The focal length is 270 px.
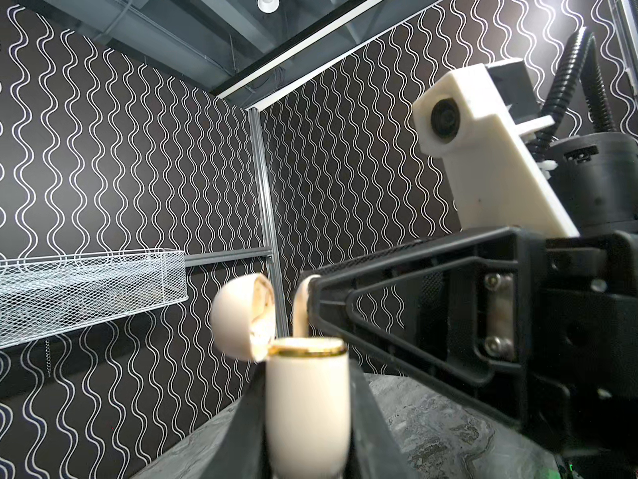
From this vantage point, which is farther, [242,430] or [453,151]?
[453,151]

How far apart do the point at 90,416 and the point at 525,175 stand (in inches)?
30.49

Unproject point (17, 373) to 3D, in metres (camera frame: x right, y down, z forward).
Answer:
(-0.526, 0.217, 0.463)

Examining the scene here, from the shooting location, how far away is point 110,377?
22.67 inches

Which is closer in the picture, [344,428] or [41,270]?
[344,428]

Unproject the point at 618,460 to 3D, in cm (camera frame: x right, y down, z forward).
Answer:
(8.7, 6.0, 8.5)

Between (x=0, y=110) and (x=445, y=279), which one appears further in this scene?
(x=0, y=110)

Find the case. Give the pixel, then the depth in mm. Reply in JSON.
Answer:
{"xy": [308, 410], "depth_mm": 63}

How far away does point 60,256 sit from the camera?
0.528 m

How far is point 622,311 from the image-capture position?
0.083 m

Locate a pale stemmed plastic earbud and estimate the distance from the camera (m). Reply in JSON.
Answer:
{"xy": [302, 308], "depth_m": 0.104}

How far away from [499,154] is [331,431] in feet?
0.408

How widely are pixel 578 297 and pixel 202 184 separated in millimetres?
905

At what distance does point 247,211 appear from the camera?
1.002 metres

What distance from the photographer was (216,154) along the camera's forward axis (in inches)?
35.78

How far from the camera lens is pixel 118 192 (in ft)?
2.081

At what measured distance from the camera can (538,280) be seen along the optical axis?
0.335 ft

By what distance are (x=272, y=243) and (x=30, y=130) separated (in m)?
0.708

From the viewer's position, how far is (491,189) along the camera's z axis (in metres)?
0.131
